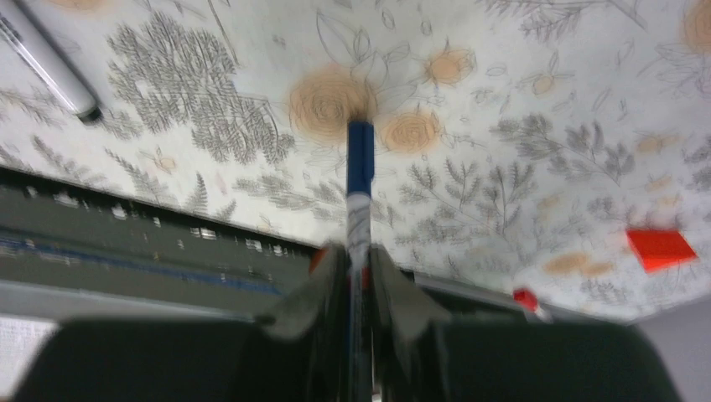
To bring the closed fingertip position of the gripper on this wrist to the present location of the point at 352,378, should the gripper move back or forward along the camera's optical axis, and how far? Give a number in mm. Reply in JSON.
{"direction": "back", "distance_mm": 50}

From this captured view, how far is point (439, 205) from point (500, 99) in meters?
0.082

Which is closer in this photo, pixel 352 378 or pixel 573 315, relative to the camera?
pixel 352 378

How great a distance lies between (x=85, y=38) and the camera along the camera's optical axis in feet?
0.438

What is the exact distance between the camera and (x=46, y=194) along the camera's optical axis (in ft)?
0.645

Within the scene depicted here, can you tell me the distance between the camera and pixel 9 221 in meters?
0.212

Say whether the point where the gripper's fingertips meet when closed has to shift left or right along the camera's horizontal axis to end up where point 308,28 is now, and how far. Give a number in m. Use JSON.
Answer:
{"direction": "left", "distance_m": 0.019}

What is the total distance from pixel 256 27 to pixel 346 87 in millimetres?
43

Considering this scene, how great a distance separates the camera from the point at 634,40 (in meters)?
0.151

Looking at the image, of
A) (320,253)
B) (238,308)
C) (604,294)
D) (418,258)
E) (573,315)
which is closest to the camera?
(320,253)

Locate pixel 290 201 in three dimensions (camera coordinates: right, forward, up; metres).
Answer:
(-0.041, 0.218, 0.002)

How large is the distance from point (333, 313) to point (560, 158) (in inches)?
7.04

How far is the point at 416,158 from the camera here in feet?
0.648

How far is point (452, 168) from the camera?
0.674 feet

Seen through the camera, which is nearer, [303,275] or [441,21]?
[441,21]

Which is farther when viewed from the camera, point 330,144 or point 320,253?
point 320,253

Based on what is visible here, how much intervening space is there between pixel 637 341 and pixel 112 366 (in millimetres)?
47

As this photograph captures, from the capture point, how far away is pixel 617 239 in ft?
0.939

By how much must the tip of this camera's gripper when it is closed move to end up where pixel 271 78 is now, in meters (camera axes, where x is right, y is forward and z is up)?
(-0.036, 0.003, 0.072)

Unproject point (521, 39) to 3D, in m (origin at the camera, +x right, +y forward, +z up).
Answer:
(0.067, 0.147, 0.068)

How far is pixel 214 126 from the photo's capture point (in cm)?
17.0

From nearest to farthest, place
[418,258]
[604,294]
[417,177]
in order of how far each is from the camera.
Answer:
[417,177], [418,258], [604,294]

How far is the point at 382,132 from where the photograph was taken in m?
0.182

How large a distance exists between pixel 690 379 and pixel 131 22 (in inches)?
24.29

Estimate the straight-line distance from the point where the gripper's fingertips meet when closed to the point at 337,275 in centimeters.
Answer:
4.3

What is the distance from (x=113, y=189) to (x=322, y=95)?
13.1 centimetres

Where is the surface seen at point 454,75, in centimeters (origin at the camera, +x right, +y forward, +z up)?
(4.2, 15.8, 5.7)
